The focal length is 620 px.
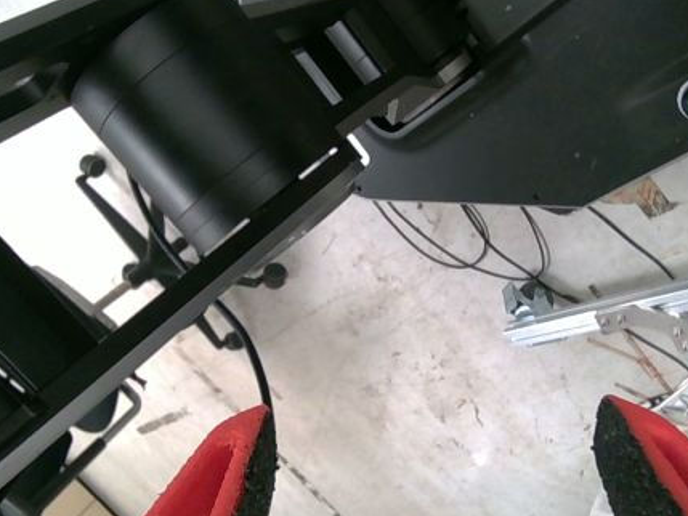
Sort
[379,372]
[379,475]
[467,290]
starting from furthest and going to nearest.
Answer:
[379,475]
[379,372]
[467,290]

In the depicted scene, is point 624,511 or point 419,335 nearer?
point 624,511

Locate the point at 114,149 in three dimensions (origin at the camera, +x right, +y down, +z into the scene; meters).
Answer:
(-0.138, -0.065, 0.383)

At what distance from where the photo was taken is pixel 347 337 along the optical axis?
1.733 meters

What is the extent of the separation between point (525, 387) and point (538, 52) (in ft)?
3.110

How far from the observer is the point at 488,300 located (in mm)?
1369

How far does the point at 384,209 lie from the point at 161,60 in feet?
3.465

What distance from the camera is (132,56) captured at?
351 mm

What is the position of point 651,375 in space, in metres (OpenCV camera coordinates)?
(0.637, 0.244, 1.232)

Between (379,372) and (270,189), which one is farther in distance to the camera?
(379,372)

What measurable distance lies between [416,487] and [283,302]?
76.0 cm

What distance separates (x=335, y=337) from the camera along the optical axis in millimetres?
1762

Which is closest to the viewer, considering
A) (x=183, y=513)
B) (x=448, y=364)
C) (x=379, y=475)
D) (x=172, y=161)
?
(x=183, y=513)

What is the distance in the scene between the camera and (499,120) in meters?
0.761

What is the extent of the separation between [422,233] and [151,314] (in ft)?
3.600

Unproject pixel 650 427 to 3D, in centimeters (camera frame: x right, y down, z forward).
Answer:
(4.2, 2.3, 8.2)

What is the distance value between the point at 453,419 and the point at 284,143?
4.711 feet

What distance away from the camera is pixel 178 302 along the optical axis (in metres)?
0.315

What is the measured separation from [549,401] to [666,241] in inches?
21.33

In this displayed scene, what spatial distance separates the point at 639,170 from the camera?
28.15 inches

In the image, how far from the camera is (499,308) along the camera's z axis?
4.480ft

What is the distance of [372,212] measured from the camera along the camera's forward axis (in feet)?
4.652

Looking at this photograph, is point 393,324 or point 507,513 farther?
point 507,513
